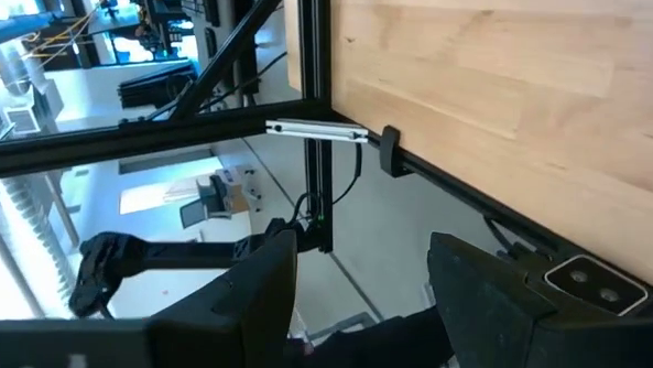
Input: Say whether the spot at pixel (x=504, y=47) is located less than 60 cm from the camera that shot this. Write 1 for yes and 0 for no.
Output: 1
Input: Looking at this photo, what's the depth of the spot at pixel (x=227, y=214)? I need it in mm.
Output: 4713
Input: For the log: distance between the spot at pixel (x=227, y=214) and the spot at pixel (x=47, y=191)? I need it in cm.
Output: 223.4
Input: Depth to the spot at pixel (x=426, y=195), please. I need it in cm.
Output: 166.8
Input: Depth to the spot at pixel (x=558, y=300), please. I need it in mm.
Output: 64
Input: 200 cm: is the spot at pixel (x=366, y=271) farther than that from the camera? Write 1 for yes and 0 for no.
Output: 1
